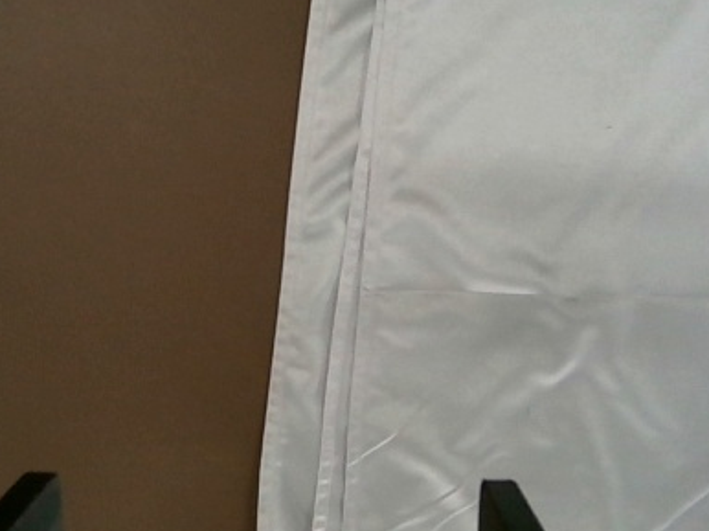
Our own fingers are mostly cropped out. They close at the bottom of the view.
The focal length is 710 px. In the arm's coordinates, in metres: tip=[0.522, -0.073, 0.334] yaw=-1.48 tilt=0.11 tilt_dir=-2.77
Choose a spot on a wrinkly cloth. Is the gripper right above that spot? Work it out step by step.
Wrinkly cloth: pixel (590, 272)
Spot straight below the gripper: (286, 242)
Gap right in the picture: about 0.215 m
Gap up in the picture: about -0.029 m
Picture right, in the arm's axes = (cos(yaw), sin(yaw)) = (cos(-1.48), sin(-1.48)) = (0.091, -0.996)
Picture up, in the arm's axes = (-sin(yaw), cos(yaw)) = (0.996, 0.091)
Move = gap right * picture right + gap up * picture up = 0.215 * (0.091, -0.996) + (-0.029) * (0.996, 0.091) = (-0.009, -0.217) m
New position = tip + move = (0.522, -0.073) + (-0.009, -0.217) = (0.513, -0.290) m
Distance to move = sqrt((-0.009)^2 + (-0.217)^2) = 0.217 m
Lined up (within 0.02 m)? 0.217 >= 0.02, so no
